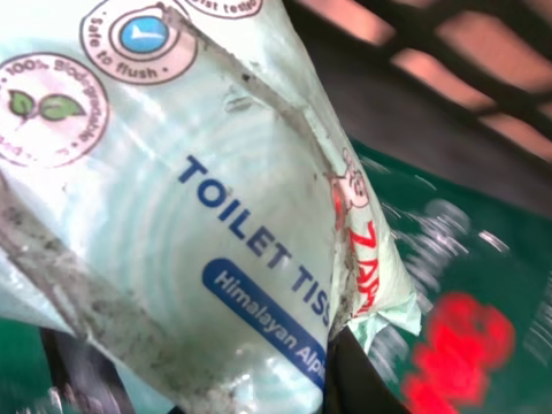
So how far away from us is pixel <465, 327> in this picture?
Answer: It's roughly 0.145m from the lens.
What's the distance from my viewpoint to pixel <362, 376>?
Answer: Depth: 0.064m.
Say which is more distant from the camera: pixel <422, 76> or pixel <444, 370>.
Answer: Farther: pixel <444, 370>
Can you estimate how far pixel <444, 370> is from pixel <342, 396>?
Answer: approx 0.111m
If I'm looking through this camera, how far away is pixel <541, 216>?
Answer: Close to 0.144m.
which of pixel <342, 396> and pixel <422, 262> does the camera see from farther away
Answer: It would be pixel <422, 262>.
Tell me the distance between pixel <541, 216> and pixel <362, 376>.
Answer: The distance is about 0.124m.
